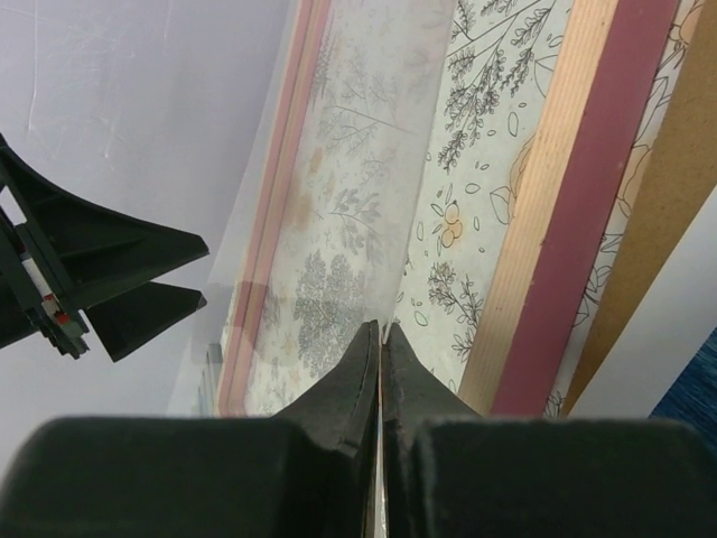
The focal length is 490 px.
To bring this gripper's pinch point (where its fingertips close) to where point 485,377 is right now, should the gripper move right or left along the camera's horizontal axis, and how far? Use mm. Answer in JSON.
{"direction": "right", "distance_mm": 28}

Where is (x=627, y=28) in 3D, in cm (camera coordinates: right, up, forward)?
(6.5, 5.8, 11.2)

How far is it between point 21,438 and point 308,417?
0.70 meters

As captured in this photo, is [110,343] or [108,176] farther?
[108,176]

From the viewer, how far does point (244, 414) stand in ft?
1.41

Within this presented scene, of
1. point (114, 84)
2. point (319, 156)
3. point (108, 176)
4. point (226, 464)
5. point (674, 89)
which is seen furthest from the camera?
point (108, 176)

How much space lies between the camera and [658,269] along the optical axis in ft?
0.35

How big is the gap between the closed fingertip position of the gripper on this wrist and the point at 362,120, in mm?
178

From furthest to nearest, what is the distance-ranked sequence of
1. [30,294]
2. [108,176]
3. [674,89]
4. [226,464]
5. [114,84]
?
[108,176]
[114,84]
[30,294]
[674,89]
[226,464]

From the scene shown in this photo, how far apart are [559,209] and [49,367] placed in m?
0.64

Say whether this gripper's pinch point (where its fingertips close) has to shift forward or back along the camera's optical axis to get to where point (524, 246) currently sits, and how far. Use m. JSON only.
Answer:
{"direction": "back", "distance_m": 0.024}

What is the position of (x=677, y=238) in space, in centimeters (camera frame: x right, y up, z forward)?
(7.2, 0.7, 10.5)

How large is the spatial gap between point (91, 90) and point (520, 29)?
17.20 inches

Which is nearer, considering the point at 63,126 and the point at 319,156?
the point at 319,156

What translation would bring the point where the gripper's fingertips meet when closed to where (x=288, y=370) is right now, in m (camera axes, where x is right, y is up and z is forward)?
(-0.055, -0.051, 0.192)

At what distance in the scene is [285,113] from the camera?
411mm

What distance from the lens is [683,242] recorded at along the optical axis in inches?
4.03

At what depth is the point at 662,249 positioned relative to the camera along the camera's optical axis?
108 millimetres

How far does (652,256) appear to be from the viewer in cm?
11.0

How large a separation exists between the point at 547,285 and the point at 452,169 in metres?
0.09

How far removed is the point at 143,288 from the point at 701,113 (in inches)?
14.24

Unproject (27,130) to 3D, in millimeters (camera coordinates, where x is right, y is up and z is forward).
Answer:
(-310, 130, 468)

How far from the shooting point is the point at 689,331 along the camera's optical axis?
9.8cm

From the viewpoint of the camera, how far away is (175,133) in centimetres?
50.7

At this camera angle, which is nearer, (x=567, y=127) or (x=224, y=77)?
(x=567, y=127)

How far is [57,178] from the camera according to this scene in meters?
0.49

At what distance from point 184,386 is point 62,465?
0.67m
